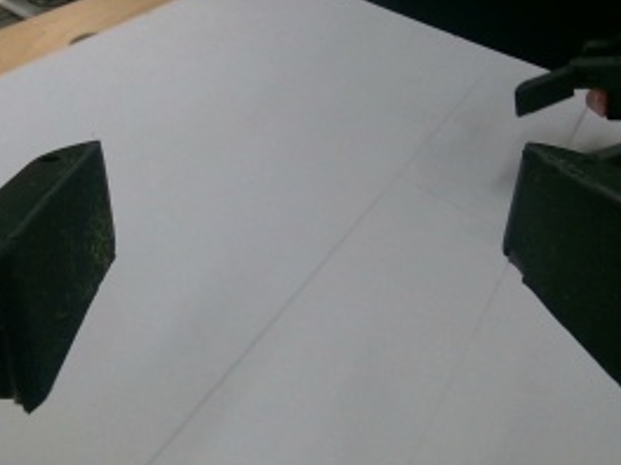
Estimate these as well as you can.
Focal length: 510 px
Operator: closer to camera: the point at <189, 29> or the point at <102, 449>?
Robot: the point at <102, 449>
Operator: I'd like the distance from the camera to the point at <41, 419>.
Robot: approx. 218mm
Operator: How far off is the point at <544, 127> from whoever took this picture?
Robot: approx. 446mm
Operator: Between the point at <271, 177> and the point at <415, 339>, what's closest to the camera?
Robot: the point at <415, 339>
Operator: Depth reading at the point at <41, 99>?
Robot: approx. 370mm
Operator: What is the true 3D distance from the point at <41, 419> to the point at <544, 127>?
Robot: approx. 427mm
